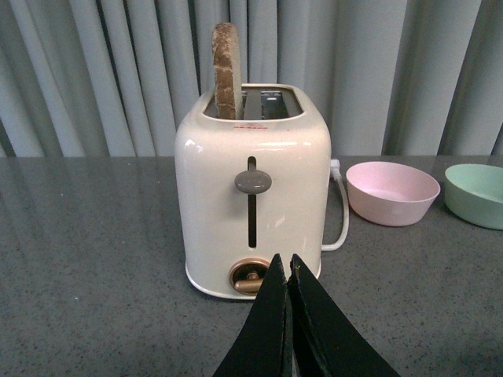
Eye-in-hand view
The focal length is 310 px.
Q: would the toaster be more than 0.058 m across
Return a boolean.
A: True
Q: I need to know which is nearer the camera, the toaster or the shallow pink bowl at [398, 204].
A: toaster
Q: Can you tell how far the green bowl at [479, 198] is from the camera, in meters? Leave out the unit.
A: 0.378
